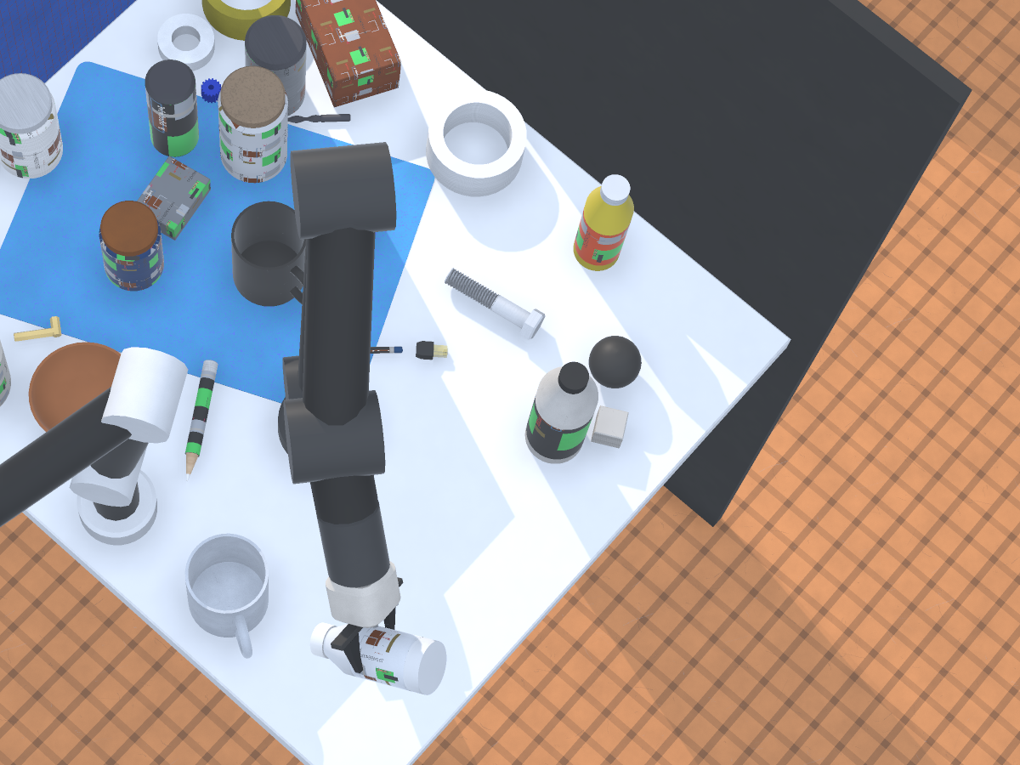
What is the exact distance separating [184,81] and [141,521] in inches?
18.36

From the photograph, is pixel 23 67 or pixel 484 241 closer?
pixel 484 241

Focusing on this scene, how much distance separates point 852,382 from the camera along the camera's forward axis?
143.01 inches

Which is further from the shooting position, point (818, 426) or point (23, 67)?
point (818, 426)

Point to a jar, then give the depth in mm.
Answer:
[131,246], 2470 mm

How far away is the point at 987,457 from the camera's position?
3.61 m

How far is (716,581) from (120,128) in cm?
127.2

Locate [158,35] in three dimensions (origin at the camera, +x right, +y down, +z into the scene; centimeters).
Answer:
(-39.2, -38.7, 265.7)

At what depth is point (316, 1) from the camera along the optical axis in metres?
2.64

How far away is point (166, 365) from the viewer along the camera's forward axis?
6.949 feet

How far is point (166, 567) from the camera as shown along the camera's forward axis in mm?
2462

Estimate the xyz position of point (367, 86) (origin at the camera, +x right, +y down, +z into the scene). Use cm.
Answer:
(-15.8, -32.9, 264.9)

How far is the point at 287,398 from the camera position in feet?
7.86

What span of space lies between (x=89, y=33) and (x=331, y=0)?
2.075 feet

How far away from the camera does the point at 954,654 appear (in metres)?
3.50

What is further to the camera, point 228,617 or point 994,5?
point 994,5

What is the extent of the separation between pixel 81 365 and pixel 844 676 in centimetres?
140.6

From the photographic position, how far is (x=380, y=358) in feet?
8.42
